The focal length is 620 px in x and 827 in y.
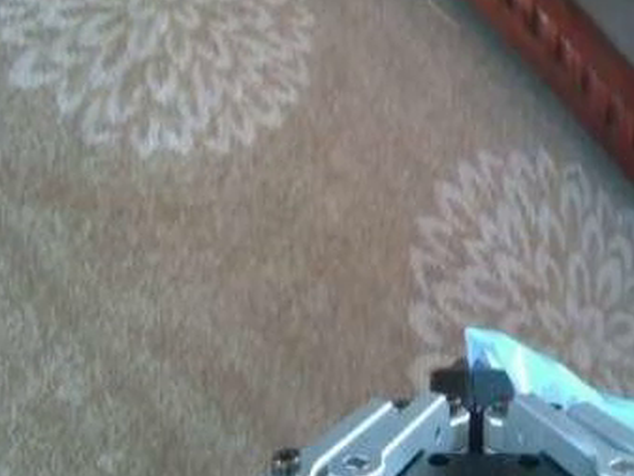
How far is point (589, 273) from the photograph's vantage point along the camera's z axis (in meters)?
0.726

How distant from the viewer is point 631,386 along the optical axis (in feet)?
2.218

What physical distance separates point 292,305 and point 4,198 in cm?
24.4

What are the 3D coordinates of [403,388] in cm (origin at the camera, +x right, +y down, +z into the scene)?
(8.6, 10.9, 60.1)

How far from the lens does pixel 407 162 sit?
70.7cm

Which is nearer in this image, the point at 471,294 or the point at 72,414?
the point at 72,414

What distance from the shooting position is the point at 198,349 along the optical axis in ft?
1.829

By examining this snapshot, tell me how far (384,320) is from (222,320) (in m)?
0.156

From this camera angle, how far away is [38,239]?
555 mm

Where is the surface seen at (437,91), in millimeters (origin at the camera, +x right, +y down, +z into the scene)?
(155, -142, 771)

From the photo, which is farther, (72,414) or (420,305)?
(420,305)

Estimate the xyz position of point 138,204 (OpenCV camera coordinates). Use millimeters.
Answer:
(-156, -25, 592)

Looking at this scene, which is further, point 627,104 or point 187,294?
point 627,104

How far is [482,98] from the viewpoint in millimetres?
792

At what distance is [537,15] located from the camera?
0.686 m

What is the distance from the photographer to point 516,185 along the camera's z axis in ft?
2.458

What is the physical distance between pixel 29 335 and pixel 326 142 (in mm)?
309

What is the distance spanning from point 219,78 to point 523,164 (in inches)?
15.19

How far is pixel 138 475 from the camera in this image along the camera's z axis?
50.8 cm

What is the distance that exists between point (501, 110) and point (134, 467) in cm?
54.1

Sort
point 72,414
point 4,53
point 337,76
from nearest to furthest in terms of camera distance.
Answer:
point 72,414 < point 4,53 < point 337,76

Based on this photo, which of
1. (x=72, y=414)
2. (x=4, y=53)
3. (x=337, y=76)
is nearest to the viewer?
(x=72, y=414)

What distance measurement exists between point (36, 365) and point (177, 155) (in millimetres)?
185
